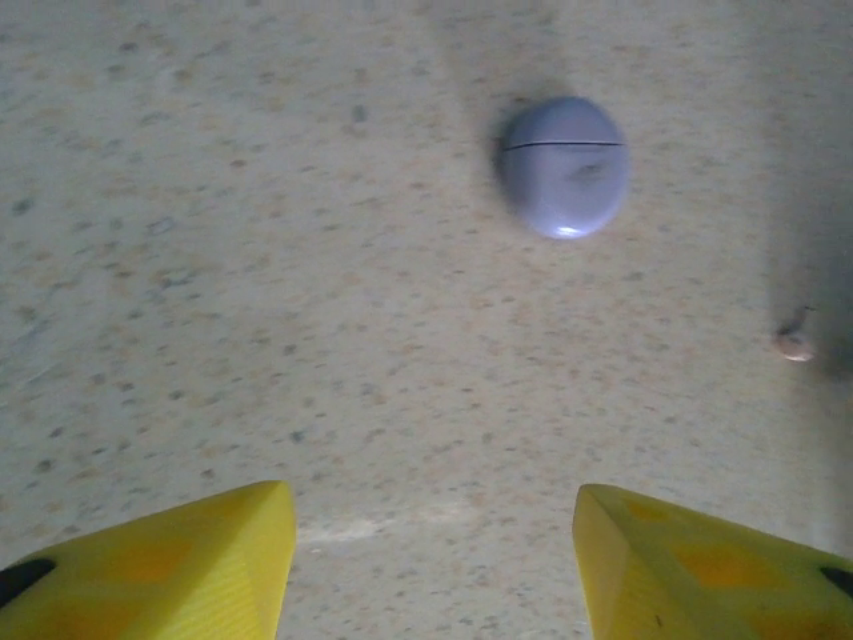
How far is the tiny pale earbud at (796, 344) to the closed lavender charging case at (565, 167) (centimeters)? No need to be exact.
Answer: 19 centimeters or so.
